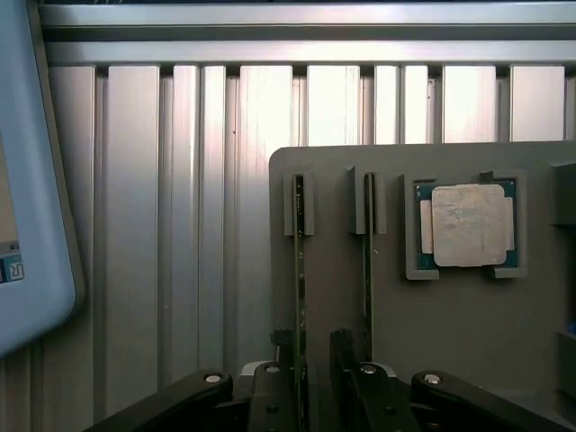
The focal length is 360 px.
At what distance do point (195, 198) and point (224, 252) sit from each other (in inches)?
1.44

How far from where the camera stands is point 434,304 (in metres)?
0.20

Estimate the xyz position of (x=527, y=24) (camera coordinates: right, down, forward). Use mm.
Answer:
(141, -115, 206)

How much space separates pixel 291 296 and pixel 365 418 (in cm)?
12.4

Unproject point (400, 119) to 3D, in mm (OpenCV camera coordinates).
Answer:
(68, -60, 210)

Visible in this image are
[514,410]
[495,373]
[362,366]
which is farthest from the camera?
[495,373]

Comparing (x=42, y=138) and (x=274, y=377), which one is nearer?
(x=274, y=377)

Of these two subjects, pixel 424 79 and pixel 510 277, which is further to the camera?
pixel 424 79

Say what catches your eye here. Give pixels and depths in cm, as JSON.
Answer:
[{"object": "ribbed metal table", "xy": [180, 226], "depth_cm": 21.1}, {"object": "grey holder", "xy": [451, 342], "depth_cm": 19.9}, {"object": "ram", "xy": [298, 269], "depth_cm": 17.9}, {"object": "square silver processor chip", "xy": [467, 226], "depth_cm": 18.6}]

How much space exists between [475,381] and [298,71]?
0.684 feet

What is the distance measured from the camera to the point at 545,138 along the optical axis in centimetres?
20.4

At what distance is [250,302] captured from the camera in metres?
0.21

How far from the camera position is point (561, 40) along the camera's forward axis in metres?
0.21

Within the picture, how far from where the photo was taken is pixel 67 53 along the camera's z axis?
21.3cm

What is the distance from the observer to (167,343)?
0.21m

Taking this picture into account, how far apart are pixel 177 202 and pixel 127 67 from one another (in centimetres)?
8.7

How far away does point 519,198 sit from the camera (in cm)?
18.6

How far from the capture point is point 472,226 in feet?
0.61
